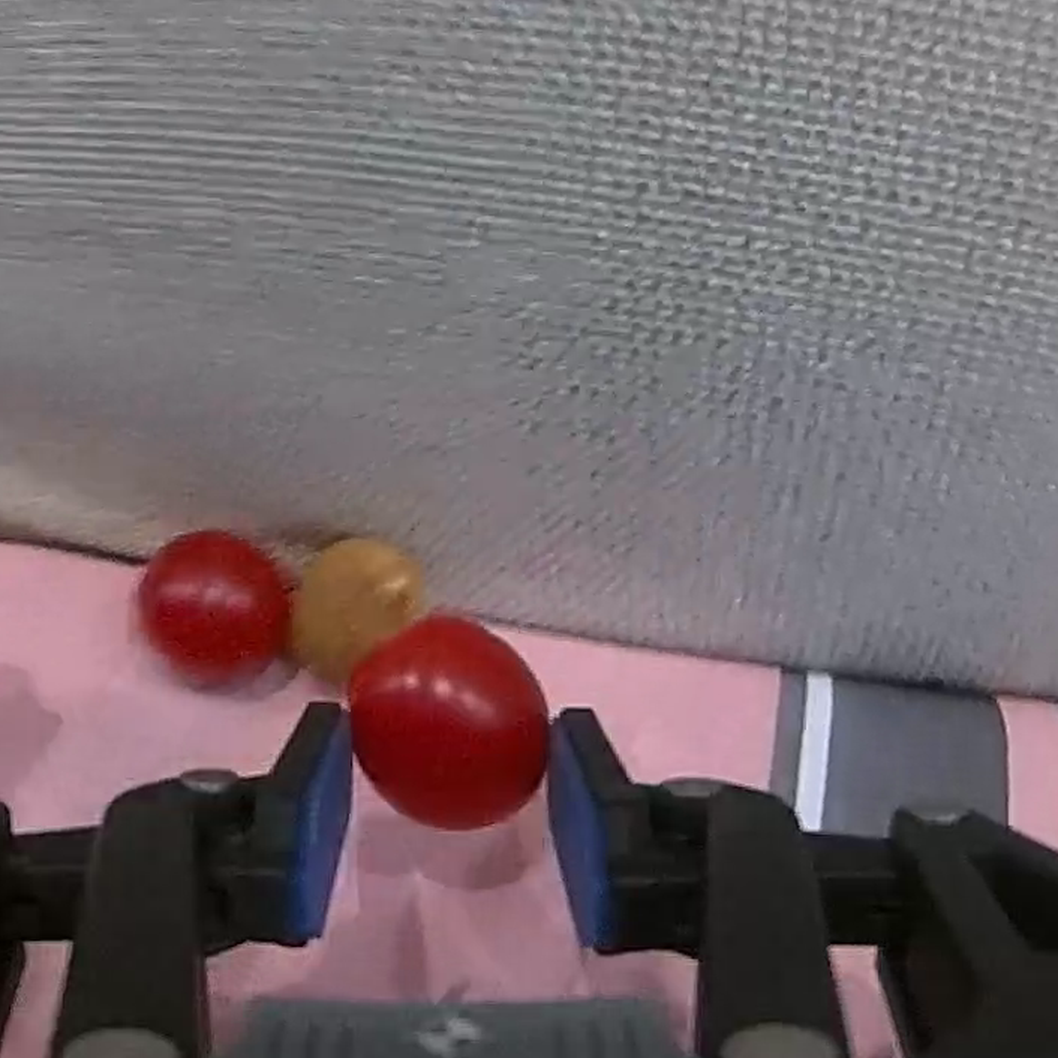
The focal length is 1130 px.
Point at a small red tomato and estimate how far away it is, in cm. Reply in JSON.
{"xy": [450, 706], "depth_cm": 13.1}
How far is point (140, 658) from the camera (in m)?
0.206
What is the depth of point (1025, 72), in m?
0.105
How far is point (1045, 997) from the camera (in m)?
0.061
